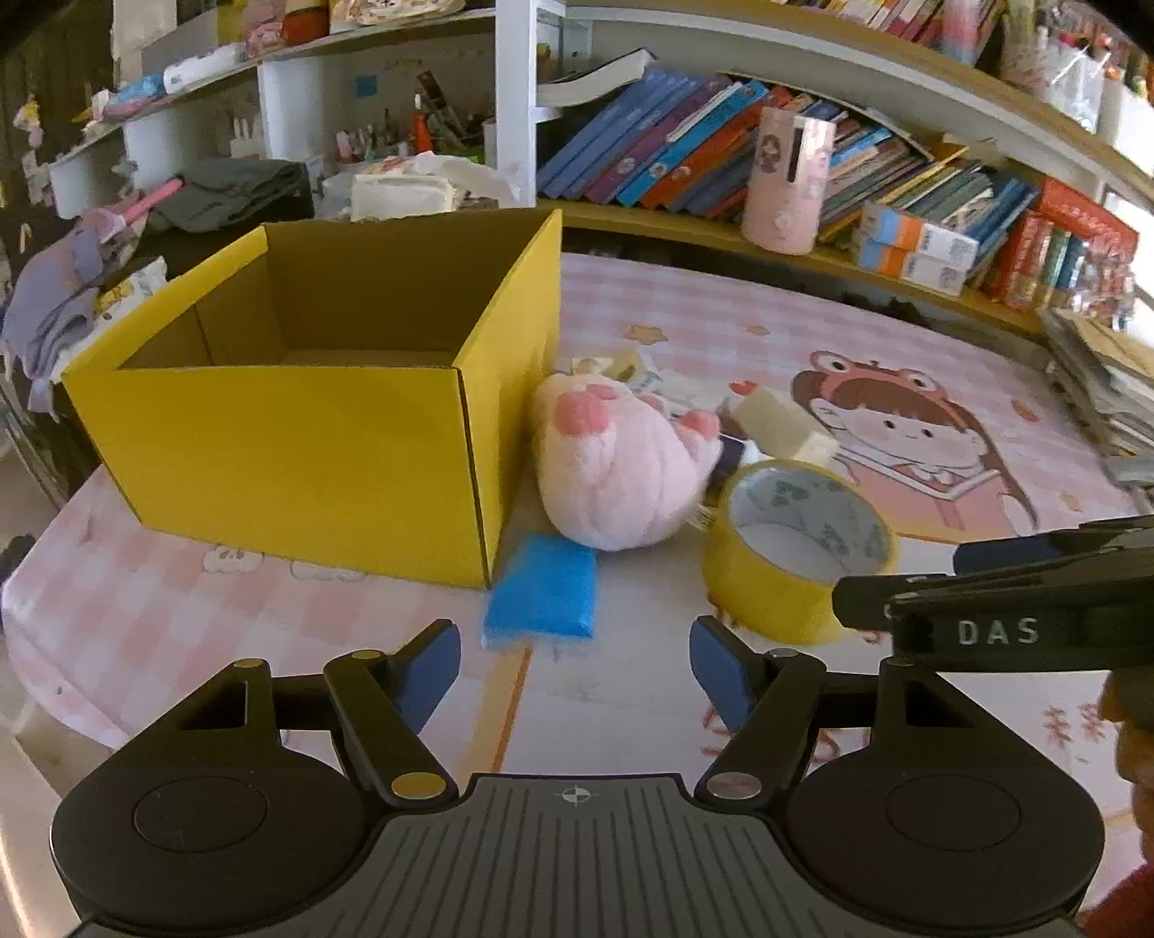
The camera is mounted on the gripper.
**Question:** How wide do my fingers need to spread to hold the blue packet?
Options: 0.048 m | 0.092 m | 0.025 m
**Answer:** 0.048 m

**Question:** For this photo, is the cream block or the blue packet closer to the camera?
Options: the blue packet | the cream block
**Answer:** the blue packet

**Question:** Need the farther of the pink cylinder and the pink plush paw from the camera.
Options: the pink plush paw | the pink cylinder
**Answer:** the pink cylinder

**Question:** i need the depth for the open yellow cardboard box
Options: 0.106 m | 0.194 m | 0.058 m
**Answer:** 0.194 m

